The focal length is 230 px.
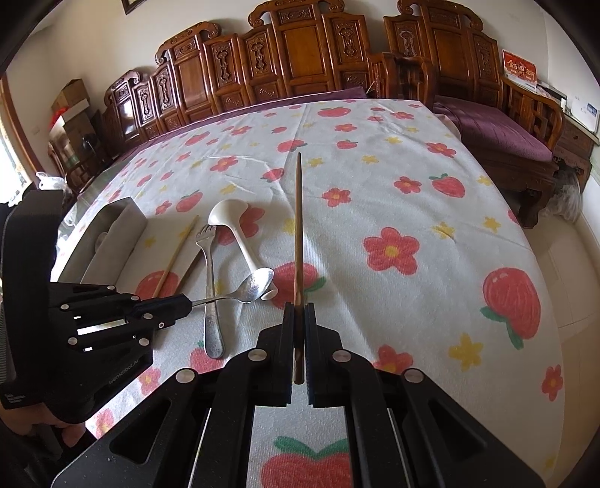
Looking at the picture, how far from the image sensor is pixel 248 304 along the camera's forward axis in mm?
201

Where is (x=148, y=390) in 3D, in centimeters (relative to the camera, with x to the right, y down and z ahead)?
(-14.5, 13.2, 15.8)

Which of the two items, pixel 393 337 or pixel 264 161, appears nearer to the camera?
pixel 393 337

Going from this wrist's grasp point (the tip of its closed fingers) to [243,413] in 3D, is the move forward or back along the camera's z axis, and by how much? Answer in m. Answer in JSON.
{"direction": "back", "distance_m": 0.077}

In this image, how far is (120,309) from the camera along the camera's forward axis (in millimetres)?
137

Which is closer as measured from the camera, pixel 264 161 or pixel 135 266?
pixel 135 266

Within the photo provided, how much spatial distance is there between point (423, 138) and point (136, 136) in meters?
1.916

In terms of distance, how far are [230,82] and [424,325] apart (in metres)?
1.442

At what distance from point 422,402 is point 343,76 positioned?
130.8 cm

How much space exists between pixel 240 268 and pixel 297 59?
4.045 ft

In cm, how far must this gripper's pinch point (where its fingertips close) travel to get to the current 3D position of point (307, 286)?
7.3

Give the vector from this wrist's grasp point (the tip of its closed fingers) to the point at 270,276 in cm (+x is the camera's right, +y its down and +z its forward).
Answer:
(-2.5, -1.7, 6.6)

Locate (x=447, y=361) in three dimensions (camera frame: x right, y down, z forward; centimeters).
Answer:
(11.3, 8.2, 13.4)

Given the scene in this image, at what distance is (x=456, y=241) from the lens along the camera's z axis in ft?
0.644

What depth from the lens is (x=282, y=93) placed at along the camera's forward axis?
3.417 ft

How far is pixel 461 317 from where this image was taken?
152 mm

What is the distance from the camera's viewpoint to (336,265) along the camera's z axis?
0.687 feet

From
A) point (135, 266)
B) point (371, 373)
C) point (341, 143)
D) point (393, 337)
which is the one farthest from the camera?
point (341, 143)

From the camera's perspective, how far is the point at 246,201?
298mm

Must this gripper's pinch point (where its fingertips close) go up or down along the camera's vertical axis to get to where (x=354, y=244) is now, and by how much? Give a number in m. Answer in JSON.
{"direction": "up", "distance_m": 0.045}

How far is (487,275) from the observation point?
0.165 metres

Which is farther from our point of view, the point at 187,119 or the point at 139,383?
the point at 187,119

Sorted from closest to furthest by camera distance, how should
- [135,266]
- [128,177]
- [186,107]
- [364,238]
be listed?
[364,238], [135,266], [128,177], [186,107]

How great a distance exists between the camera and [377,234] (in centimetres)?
22.2

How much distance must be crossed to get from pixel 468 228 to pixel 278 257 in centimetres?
20.9

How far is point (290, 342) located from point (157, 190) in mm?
452

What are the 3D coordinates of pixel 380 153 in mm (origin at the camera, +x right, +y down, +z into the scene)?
(126, -153, 315)
